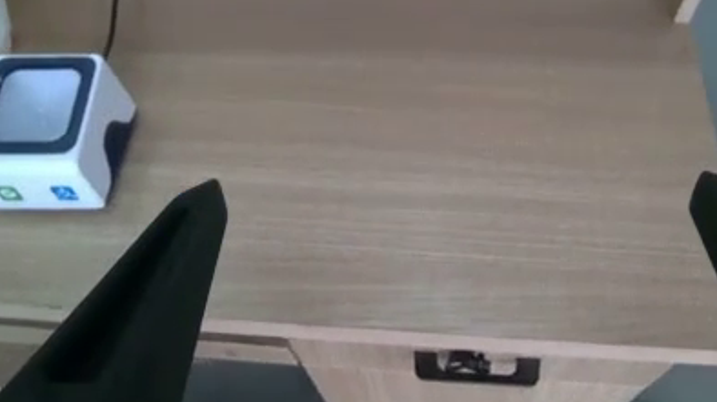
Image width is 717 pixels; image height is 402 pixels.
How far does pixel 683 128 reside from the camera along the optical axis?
1.584 ft

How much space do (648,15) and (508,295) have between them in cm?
33.0

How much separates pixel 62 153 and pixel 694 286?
0.475 metres

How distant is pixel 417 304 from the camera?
1.368ft

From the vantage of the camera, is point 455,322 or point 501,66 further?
point 501,66

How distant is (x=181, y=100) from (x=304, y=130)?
0.387ft

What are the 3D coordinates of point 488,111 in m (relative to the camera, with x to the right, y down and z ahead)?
(0.112, -0.077, 0.504)

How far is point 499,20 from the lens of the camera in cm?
56.0

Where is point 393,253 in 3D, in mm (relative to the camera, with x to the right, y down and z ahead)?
(27, 40, 440)

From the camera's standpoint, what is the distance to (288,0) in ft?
1.958

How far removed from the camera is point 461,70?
53.1cm

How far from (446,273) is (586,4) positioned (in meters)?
0.322

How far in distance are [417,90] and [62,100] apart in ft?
0.931

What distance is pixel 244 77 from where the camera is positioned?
21.48 inches

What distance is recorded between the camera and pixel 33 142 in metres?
0.457

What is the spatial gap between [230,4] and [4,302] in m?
0.337

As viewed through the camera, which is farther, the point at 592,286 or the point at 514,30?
the point at 514,30

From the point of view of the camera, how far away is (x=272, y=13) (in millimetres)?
589

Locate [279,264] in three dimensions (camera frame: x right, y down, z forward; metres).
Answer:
(-0.058, 0.048, 0.441)

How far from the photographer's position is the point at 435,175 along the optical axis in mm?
473
